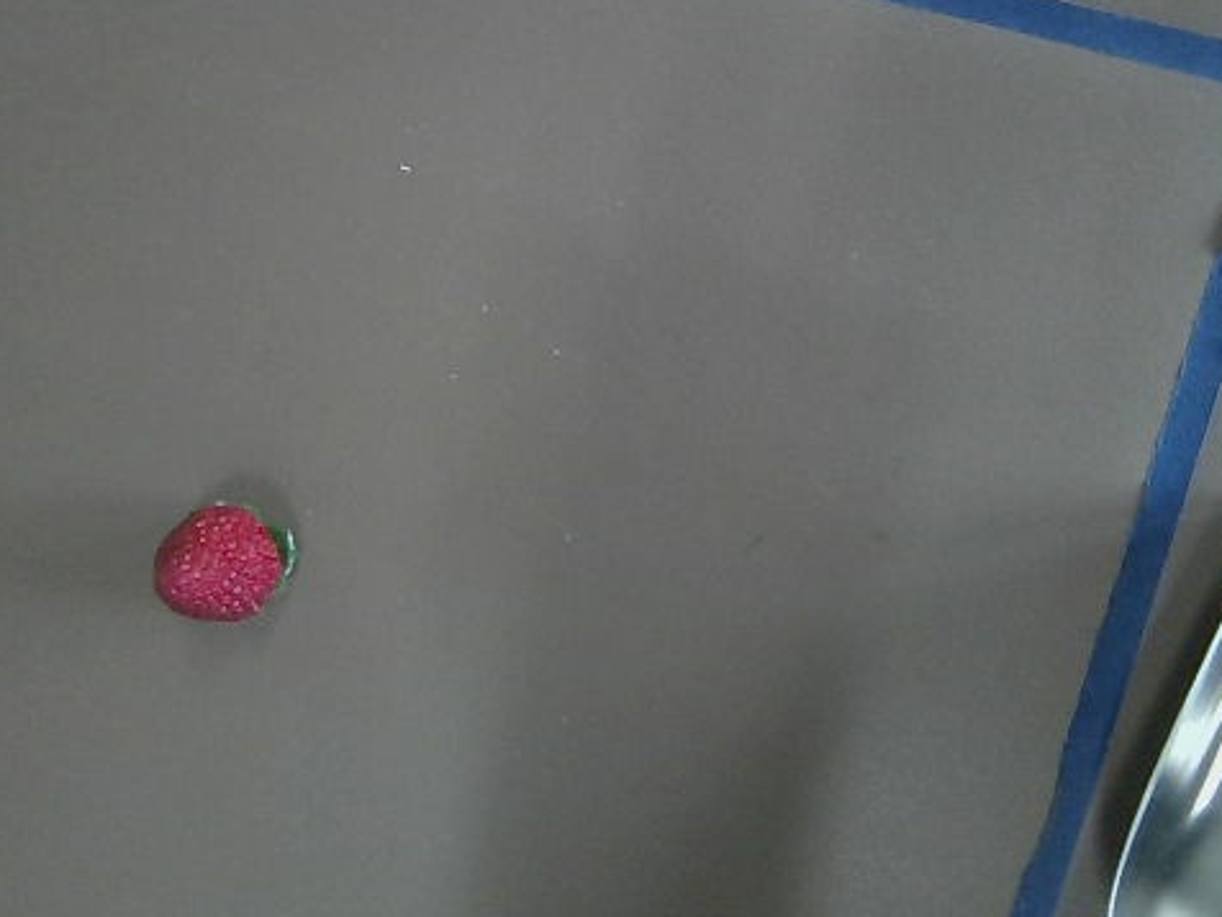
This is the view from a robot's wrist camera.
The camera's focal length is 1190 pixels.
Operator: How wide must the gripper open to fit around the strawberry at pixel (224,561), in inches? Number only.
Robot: 1.2
